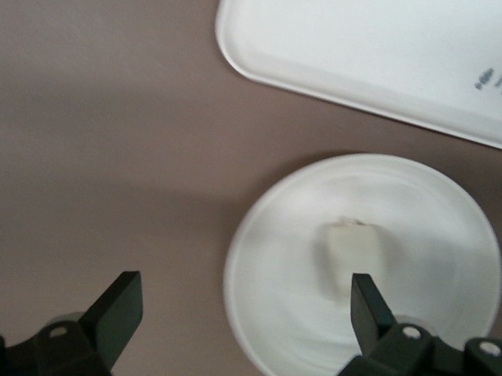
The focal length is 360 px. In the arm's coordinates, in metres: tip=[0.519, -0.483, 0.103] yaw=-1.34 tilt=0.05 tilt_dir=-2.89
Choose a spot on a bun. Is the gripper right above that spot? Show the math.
Bun: pixel (347, 254)
Spot straight below the gripper: (254, 230)
Offset right in the image ≈ 0.070 m
Offset up in the image ≈ -0.027 m
Image right, in the arm's axes = (cos(yaw), sin(yaw)) = (cos(-1.34), sin(-1.34)) = (0.229, -0.973)
Image up, in the arm's axes = (-sin(yaw), cos(yaw)) = (0.973, 0.229)
Move = offset right × image right + offset up × image up = 0.070 × (0.229, -0.973) + (-0.027) × (0.973, 0.229) = (-0.010, -0.074) m
Goal = tip + move = (0.519, -0.483) + (-0.010, -0.074) = (0.509, -0.557) m
Length of the move = √((-0.010)² + (-0.074)²) = 0.075 m
Lined up (within 0.02 m)? 0.075 ≥ 0.02, so no
